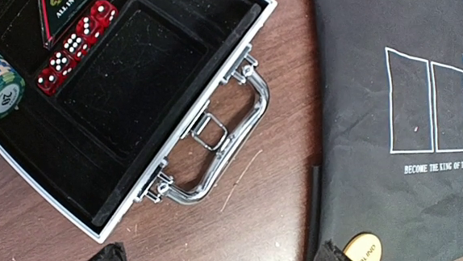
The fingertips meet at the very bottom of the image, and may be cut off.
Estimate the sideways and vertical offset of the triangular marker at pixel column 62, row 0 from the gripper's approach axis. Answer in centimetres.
13.0 left, 10.0 up

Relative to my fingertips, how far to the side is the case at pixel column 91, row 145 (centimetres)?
9.3 left

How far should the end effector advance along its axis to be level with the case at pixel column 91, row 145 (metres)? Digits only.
0.091

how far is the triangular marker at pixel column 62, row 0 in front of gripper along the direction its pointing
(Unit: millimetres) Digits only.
141

